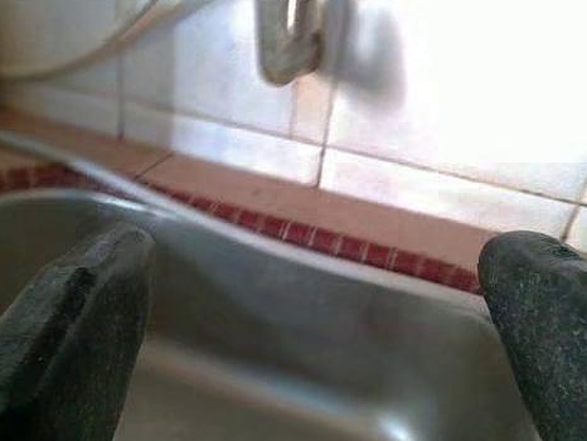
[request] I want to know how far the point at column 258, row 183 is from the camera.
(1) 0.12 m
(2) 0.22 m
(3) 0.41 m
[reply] 3
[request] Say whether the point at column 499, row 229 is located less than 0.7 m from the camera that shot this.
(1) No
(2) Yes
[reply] 2
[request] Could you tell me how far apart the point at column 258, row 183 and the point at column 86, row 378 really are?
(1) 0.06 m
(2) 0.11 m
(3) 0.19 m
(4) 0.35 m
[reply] 4
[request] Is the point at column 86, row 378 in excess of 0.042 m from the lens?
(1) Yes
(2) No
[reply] 1
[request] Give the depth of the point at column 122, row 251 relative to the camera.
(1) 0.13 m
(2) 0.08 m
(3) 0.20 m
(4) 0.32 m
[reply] 2
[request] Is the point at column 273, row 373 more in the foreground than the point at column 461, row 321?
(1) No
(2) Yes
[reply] 1
